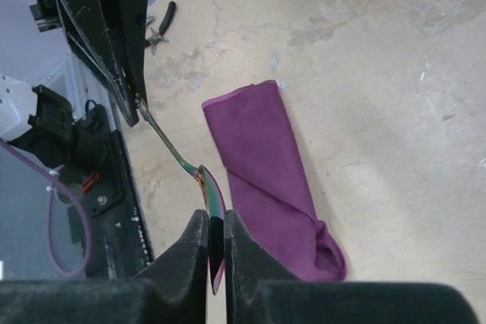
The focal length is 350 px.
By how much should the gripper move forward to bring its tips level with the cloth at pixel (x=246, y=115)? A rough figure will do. 25 cm
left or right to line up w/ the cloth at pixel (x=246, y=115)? right
